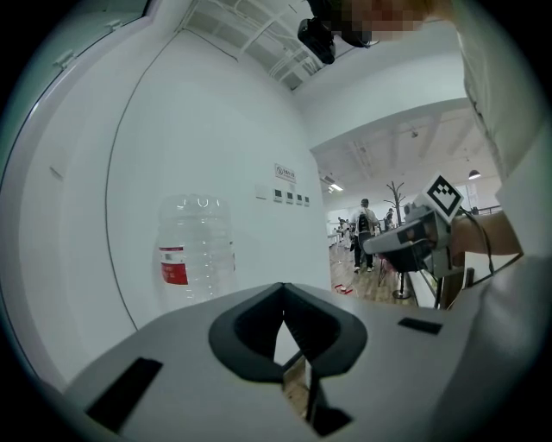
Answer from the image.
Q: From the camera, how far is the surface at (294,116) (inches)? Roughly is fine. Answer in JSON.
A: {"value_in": 55}
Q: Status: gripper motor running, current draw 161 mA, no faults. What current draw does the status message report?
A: 161 mA
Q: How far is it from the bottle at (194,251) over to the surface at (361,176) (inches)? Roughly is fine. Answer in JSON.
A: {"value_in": 274}
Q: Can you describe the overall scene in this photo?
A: A fisheye camera looks past black gripper jaws into a bright, white-walled indoor space. A large clear plastic bottle stands on the left, and a person on the right holds a handheld device. In the background, other people stand on a wooden-looking floor.
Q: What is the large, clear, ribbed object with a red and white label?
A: A plastic water bottle
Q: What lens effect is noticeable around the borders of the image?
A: Fisheye distortion with dark corners
